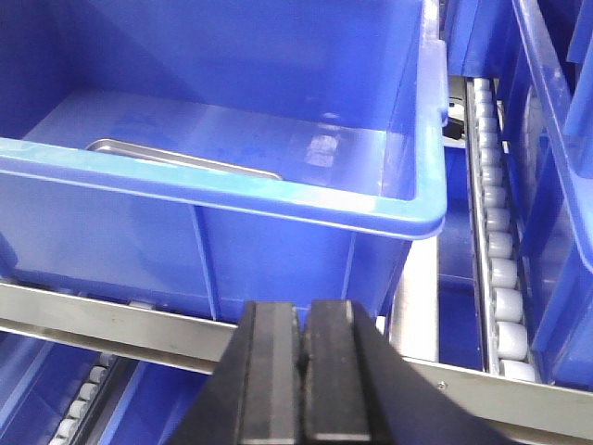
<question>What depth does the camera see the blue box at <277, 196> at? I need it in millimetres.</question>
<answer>259 millimetres.</answer>
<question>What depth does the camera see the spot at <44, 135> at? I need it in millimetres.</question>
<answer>563 millimetres.</answer>
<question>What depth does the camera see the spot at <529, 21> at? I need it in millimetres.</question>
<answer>460 millimetres.</answer>
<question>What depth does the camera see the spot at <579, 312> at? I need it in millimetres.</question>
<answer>302 millimetres.</answer>
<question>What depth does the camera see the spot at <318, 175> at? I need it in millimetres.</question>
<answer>533 millimetres.</answer>
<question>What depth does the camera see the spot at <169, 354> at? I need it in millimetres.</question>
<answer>412 millimetres.</answer>
